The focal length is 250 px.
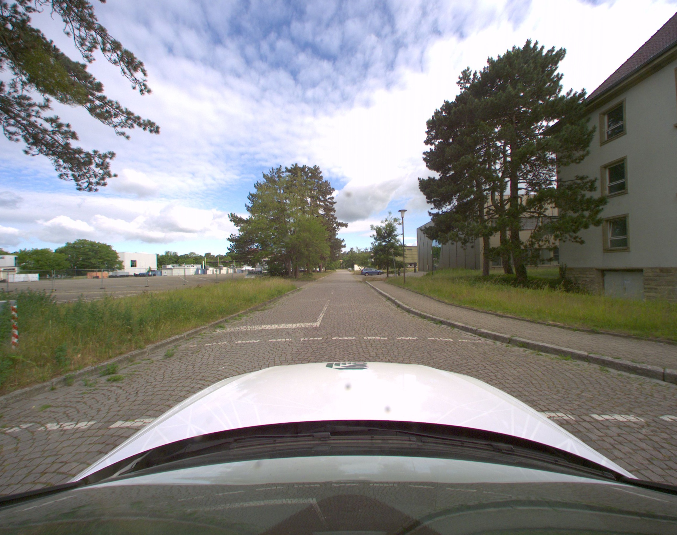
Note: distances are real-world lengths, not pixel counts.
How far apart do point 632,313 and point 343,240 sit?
66641 millimetres

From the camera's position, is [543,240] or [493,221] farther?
[493,221]

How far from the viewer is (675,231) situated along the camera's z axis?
43.0 ft

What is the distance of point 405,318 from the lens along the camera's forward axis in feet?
25.9

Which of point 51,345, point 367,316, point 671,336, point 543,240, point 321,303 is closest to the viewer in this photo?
point 51,345

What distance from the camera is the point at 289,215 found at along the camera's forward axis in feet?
106

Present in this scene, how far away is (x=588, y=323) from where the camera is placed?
5.82 metres

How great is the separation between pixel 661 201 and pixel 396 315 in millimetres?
16975

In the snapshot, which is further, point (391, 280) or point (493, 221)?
point (391, 280)

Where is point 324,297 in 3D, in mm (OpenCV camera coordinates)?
(-1005, 1636, 13140)

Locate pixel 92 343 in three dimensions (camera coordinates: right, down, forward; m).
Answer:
(-4.62, 1.40, 4.66)

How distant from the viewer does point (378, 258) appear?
28.6m

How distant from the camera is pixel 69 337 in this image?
15.2 feet

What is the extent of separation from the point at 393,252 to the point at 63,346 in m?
25.8

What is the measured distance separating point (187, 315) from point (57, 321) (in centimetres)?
263

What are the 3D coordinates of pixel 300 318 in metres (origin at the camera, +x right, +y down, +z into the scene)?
(-1.35, 1.62, 7.98)

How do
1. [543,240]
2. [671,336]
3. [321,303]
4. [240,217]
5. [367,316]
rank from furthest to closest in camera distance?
[240,217]
[543,240]
[321,303]
[367,316]
[671,336]

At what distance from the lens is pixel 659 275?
45.3 feet

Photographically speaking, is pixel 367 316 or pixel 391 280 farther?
pixel 391 280

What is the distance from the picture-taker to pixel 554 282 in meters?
19.1

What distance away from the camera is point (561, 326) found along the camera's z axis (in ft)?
19.7

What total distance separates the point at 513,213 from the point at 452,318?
12.0m

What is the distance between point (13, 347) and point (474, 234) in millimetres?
18743
